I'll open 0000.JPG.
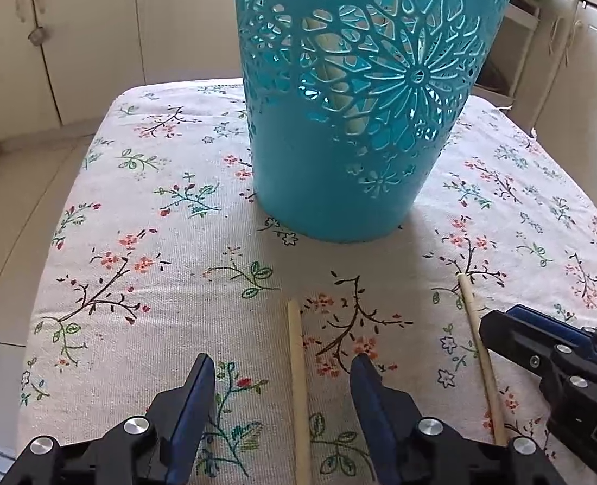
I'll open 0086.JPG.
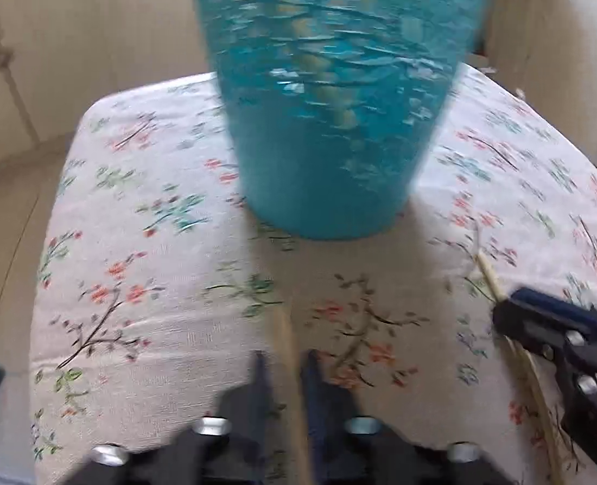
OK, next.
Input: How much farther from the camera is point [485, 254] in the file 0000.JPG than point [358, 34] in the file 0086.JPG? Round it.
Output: 4 inches
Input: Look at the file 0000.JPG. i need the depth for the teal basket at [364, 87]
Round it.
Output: 5 inches
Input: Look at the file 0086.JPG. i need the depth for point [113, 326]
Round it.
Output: 5 inches
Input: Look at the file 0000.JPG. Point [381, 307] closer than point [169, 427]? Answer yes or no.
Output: no
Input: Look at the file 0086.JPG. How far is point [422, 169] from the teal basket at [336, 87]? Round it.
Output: 5 inches
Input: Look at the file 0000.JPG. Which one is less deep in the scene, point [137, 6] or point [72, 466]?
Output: point [72, 466]
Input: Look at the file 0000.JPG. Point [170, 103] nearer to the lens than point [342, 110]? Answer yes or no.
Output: no
